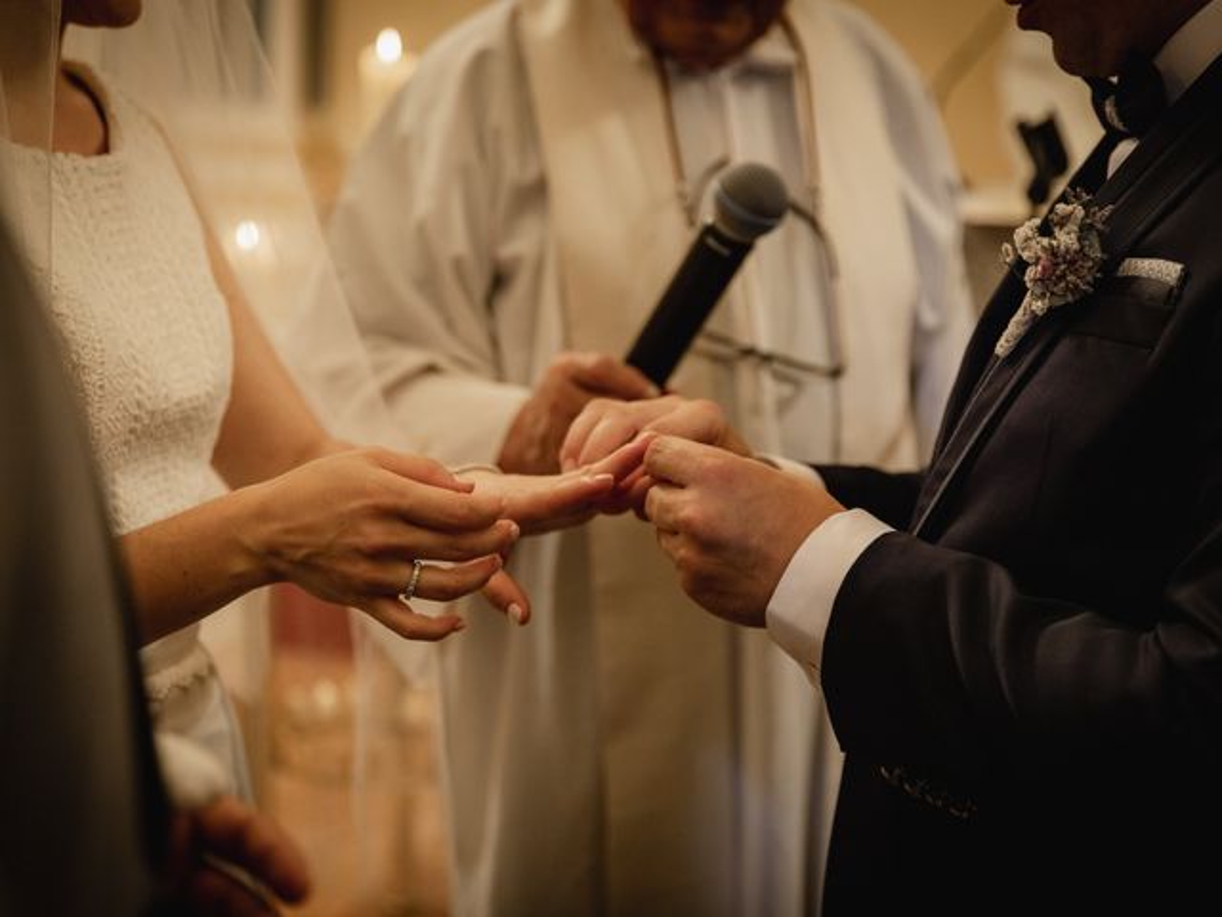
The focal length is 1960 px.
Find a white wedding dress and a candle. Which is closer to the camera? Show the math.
White wedding dress: at (147, 371), depth ≈ 119.3 cm
Candle: at (382, 73), depth ≈ 224.5 cm
Compare the depths: 119.3 < 224.5
Answer: white wedding dress
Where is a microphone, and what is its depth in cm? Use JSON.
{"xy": [709, 266], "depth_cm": 135.6}
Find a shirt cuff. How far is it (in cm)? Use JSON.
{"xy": [818, 583], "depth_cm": 111.4}
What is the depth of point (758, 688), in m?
1.649
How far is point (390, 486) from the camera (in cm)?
113.5
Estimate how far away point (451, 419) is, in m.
1.596
